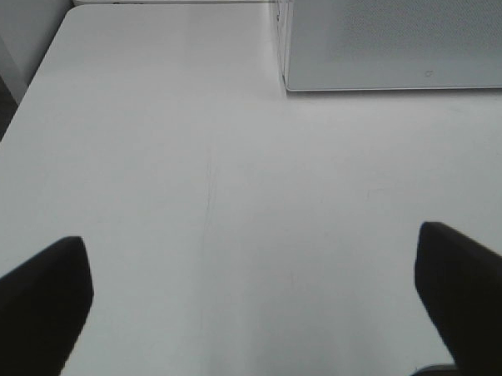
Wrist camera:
Query: How far forward along the approach axis does the microwave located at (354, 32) sit relative to the gripper's fingertips?
Result: 38.5 cm
Query: wrist view, how much up or down to line the jaws with the microwave?
Result: 3.9 cm up
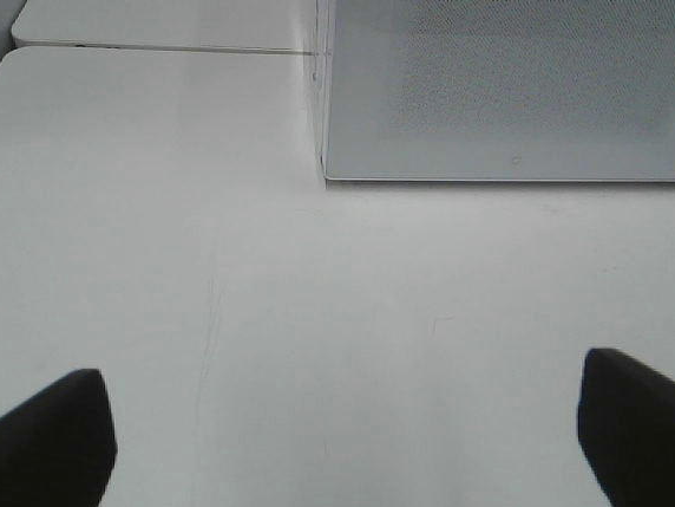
Query: How far forward along the approach axis does the microwave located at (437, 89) sit relative to the gripper's fingertips?
Result: 39.1 cm
Query: wrist view, how much up or down to line the jaws with the microwave?
Result: 3.2 cm up
